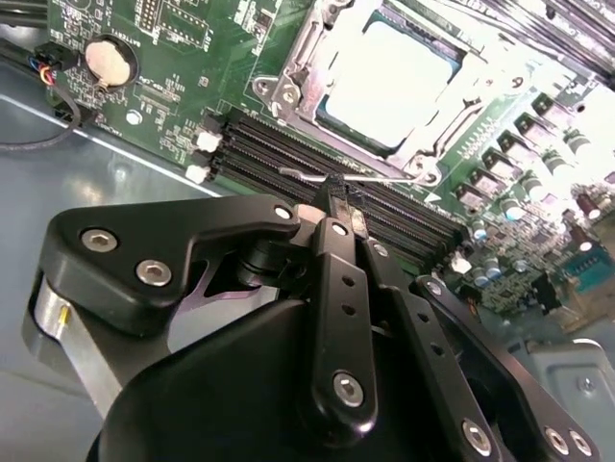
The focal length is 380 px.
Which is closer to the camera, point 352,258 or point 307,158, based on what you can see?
point 352,258

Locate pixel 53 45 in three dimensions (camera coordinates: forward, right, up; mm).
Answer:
(169, -113, 82)

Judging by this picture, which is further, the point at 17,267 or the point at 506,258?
the point at 506,258

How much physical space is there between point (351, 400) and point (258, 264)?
5.4 cm

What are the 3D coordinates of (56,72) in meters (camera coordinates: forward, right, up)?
(0.181, -0.120, 0.075)

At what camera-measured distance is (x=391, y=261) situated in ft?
0.398

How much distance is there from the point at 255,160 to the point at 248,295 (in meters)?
0.103

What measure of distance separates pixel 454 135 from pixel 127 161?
0.528ft

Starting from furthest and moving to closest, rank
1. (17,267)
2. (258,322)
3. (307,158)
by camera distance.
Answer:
(307,158) > (17,267) > (258,322)

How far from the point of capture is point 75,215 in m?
0.074

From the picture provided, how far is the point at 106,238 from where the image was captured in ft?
0.240

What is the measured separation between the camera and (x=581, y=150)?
167mm

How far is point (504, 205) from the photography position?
19.5 centimetres

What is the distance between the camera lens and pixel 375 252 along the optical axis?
0.120 m

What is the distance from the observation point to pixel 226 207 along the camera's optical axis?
0.101 meters

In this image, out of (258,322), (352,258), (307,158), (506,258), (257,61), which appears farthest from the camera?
(506,258)

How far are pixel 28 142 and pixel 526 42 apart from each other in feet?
0.698

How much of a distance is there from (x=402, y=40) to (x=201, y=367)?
5.46 inches

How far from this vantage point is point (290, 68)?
0.162 metres

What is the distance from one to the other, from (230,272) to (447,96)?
0.388 ft

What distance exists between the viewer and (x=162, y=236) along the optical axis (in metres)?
0.081

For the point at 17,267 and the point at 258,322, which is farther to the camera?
the point at 17,267

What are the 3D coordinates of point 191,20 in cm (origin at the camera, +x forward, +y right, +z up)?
(15.9, -4.8, 8.7)
